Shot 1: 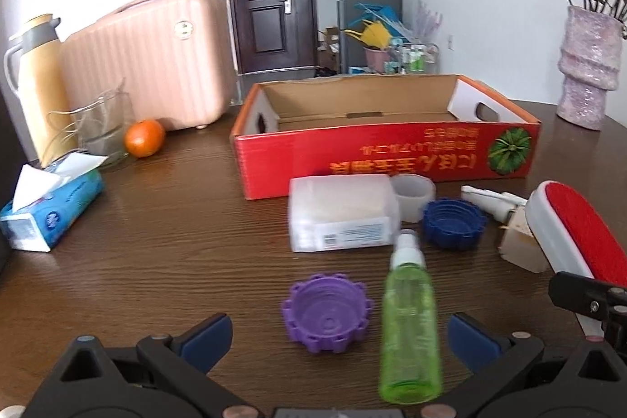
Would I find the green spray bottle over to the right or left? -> right
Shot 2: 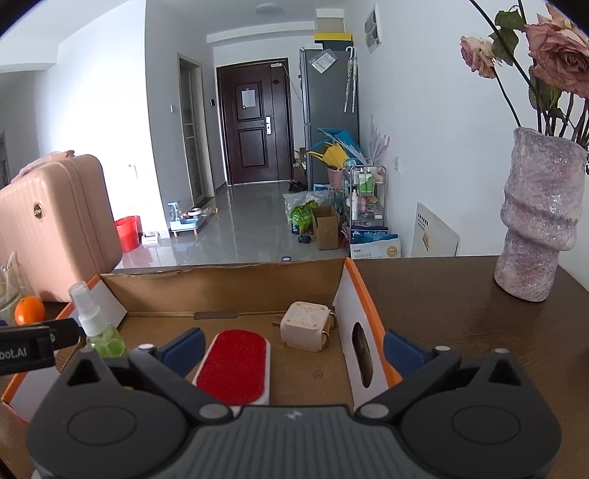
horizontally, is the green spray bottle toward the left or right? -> left
